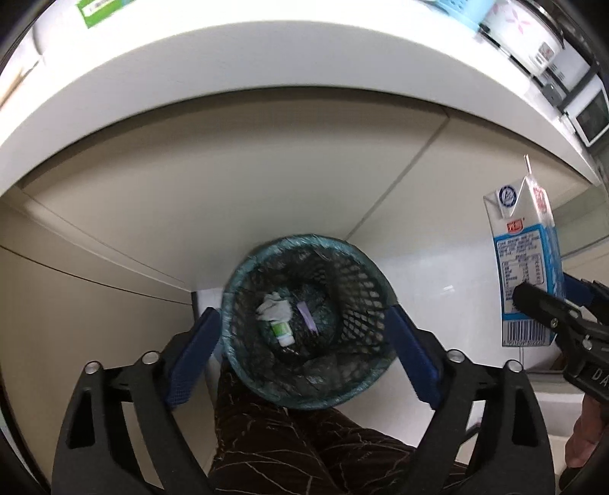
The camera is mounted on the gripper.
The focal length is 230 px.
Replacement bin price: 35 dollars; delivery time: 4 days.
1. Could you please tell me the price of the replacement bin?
35 dollars
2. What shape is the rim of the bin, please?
Round
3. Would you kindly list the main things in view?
A drink carton, a lined bin with some rubbish, cabinets, a countertop and black gripper parts
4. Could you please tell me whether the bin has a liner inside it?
Yes, the bin has a dark plastic liner inside it.
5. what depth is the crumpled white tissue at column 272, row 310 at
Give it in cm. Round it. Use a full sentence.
The depth at the crumpled white tissue at column 272, row 310 is 54 cm.
